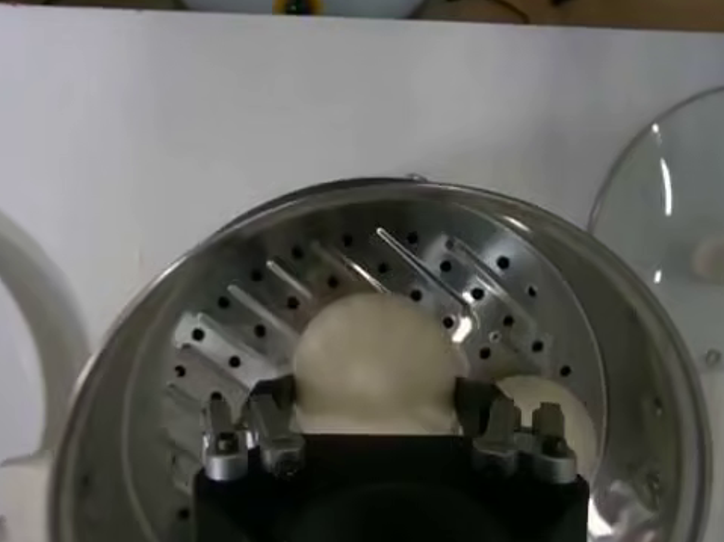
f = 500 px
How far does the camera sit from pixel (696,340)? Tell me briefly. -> I'd estimate 449 millimetres.
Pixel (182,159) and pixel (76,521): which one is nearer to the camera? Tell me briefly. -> Pixel (76,521) is in front.
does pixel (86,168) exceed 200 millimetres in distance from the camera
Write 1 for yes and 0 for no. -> 1
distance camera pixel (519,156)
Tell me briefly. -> That's 417 millimetres.
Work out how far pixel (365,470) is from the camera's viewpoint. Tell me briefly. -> Maybe 148 millimetres.
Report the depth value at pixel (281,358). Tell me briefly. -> Close to 270 millimetres.
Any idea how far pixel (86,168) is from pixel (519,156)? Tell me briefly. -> Somewhere around 346 millimetres.
